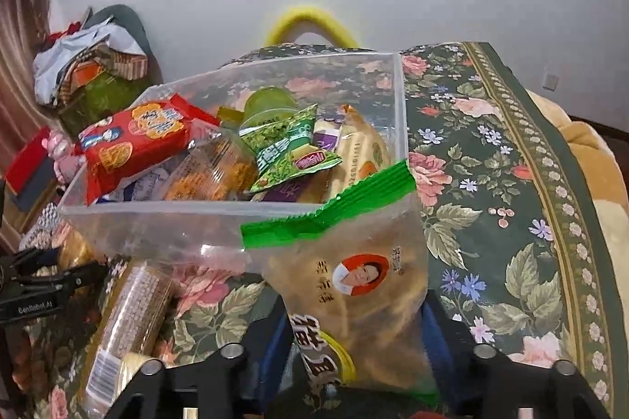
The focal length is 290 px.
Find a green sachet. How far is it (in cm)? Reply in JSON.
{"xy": [293, 156], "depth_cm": 15.4}
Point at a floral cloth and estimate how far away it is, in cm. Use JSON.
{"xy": [521, 266], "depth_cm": 15.0}
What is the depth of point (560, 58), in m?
0.994
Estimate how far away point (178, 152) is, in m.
0.174
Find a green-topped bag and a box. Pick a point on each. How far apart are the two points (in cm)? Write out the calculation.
Green-topped bag: at (347, 266), depth ≈ 8.7 cm
Box: at (176, 233), depth ≈ 12.9 cm
Gap in the image plane ≈ 9.3 cm
Depth gap = 12.9 - 8.7 = 4.2 cm
Total distance = sqrt(gap in the image plane^2 + depth gap^2) = sqrt(9.3^2 + 4.2^2) = 10.2 cm
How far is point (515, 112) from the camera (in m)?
0.262
